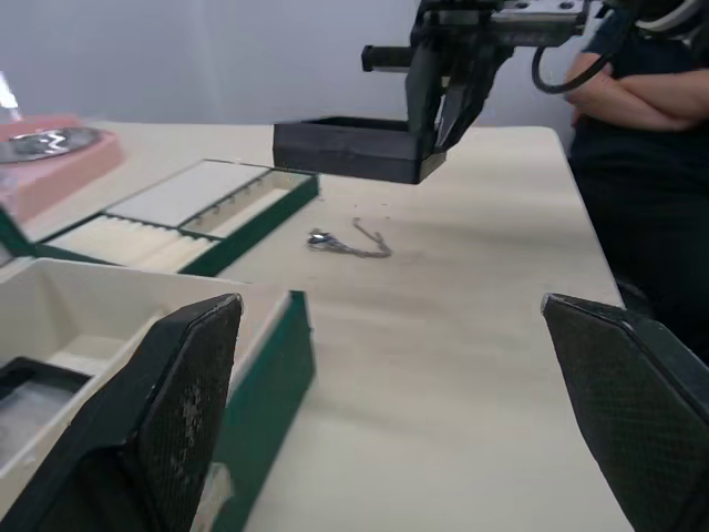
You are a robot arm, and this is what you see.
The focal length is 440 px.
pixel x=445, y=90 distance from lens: 0.197m
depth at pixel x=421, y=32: 0.211m
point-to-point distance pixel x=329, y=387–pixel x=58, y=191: 0.449m
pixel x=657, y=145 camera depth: 0.855m
